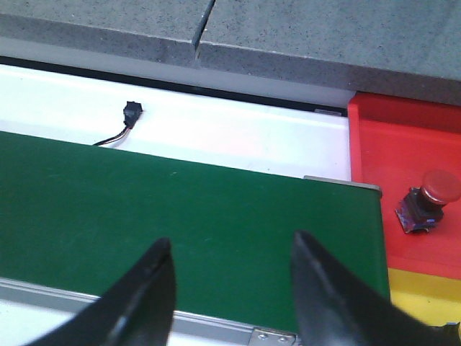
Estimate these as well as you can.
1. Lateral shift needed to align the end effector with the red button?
205 millimeters right.
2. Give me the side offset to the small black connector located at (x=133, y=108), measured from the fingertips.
136 millimeters left.
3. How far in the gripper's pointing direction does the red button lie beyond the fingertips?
Approx. 226 millimeters.
